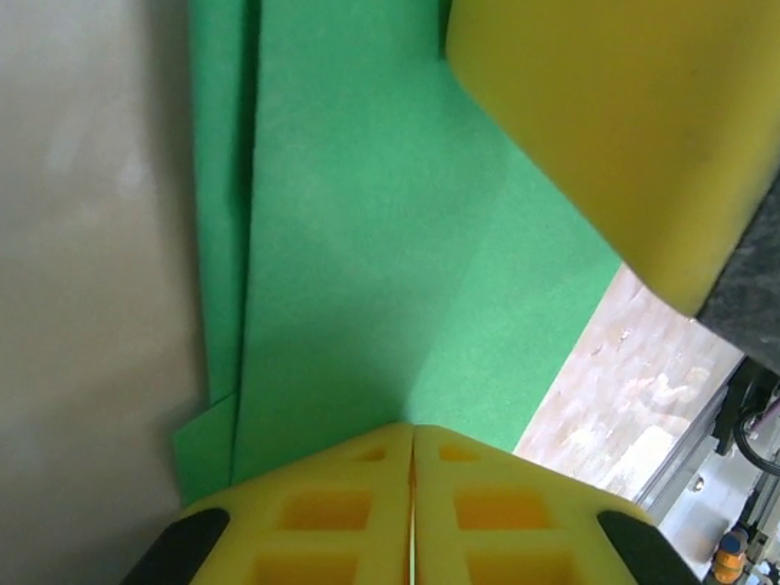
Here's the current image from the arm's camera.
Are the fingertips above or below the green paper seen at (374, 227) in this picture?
below
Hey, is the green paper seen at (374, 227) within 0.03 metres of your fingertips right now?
no
